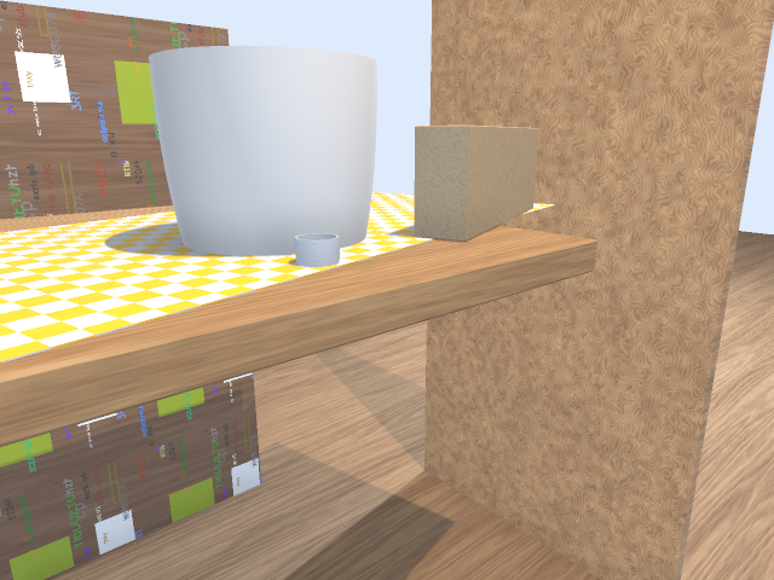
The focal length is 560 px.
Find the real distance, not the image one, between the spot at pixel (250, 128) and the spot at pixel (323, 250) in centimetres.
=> 9.9
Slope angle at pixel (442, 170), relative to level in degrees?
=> 90
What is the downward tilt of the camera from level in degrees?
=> 16
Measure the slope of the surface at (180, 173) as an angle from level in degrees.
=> 85
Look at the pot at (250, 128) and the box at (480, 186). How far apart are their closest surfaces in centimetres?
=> 3.3
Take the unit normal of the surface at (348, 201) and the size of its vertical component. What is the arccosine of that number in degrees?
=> 83
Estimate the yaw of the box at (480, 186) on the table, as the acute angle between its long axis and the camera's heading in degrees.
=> 27
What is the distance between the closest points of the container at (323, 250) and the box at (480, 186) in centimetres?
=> 10.8
